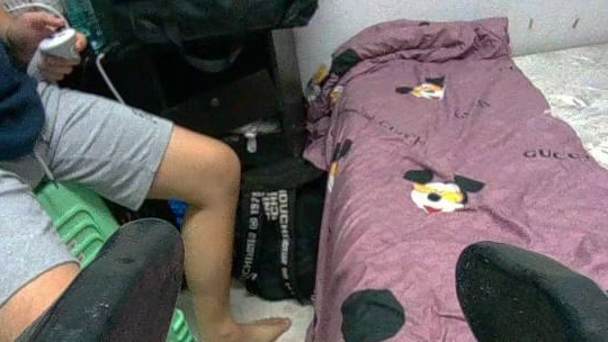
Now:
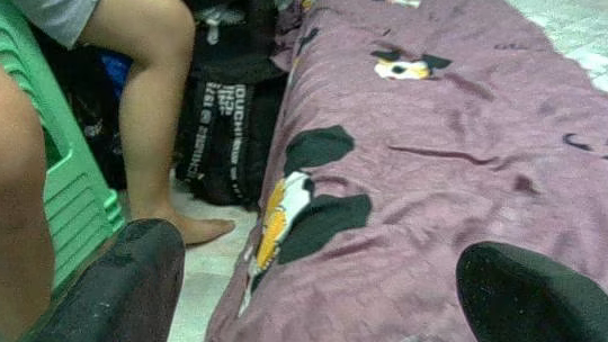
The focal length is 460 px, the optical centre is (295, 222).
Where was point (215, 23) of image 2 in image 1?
[253, 135]
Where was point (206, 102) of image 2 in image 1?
[253, 211]
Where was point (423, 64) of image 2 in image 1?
[457, 187]
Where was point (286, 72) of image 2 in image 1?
[324, 172]
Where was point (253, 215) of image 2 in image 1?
[308, 309]
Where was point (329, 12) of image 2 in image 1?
[357, 118]
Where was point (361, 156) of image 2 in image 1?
[414, 332]
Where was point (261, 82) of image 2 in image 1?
[301, 185]
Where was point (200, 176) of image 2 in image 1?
[254, 276]
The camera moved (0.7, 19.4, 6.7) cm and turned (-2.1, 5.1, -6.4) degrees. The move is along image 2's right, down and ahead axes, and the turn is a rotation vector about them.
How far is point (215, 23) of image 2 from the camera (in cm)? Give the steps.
In image 1: (253, 135)
Lens distortion: small
Corrected for the turn = (253, 135) rotated by (2.1, -5.1, 6.4) degrees = (222, 110)
Shift in y = 110 - 23 = 87 px
Pixels from centre = 110 - 222 = -112 px
Depth = (focal length · move down - pixels from centre · move ahead) / shift = (460 · 19.4 - (-112) · 6.7) / 87 = (8924 - (-750.4)) / 87 = 9674.4 / 87 = 111.2 cm
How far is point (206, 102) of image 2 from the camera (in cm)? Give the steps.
In image 1: (253, 211)
Lens distortion: small
Corrected for the turn = (253, 211) rotated by (2.1, -5.1, 6.4) degrees = (214, 187)
Shift in y = 187 - 102 = 85 px
Pixels from centre = 187 - 222 = -35 px
Depth = (focal length · move down - pixels from centre · move ahead) / shift = (460 · 19.4 - (-35) · 6.7) / 85 = (8924 - (-234.5)) / 85 = 9158.5 / 85 = 107.7 cm
